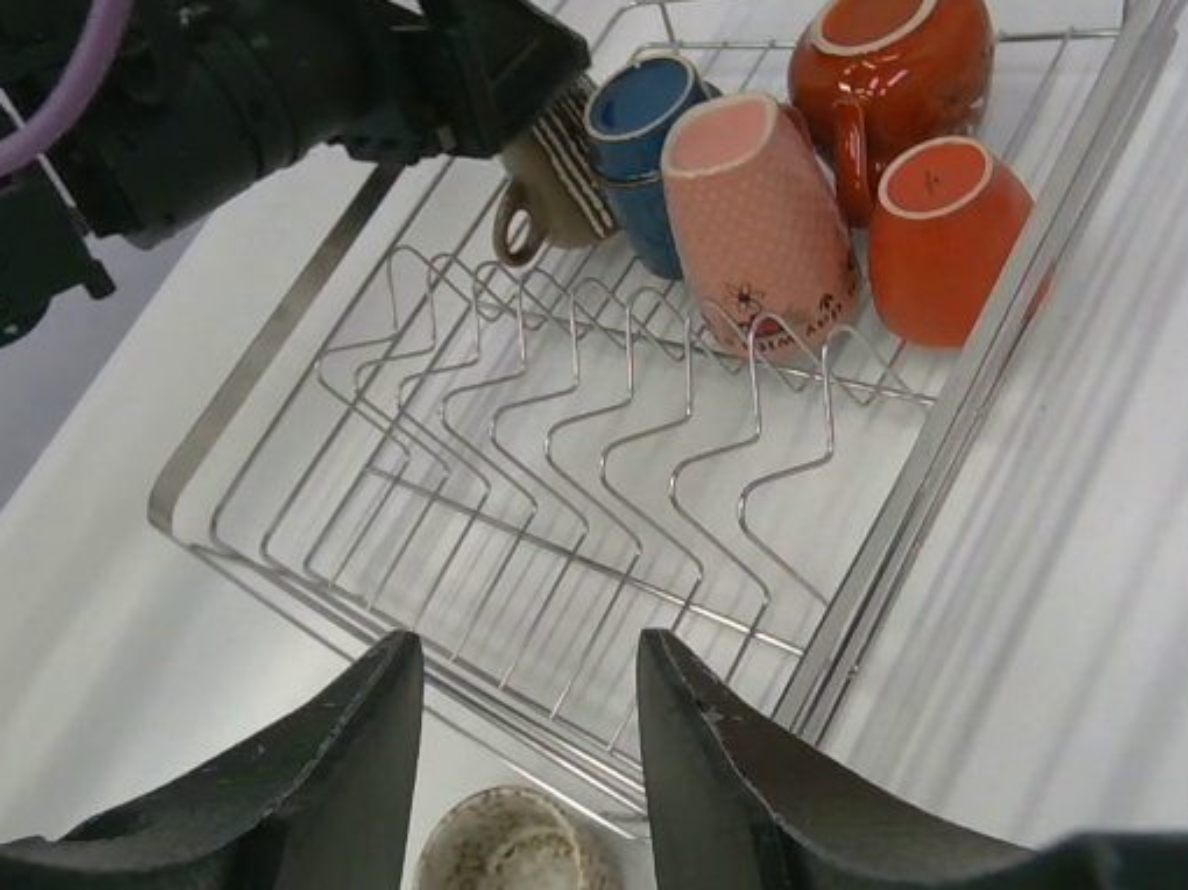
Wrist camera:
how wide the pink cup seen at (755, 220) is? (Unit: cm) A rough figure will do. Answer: 6 centimeters
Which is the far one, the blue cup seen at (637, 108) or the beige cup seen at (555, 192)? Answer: the beige cup
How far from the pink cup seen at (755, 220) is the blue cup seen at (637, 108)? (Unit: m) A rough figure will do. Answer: 0.09 meters
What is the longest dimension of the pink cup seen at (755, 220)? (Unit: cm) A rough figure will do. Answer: 10 centimeters
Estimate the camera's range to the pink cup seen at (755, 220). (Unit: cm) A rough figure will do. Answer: 33 centimeters
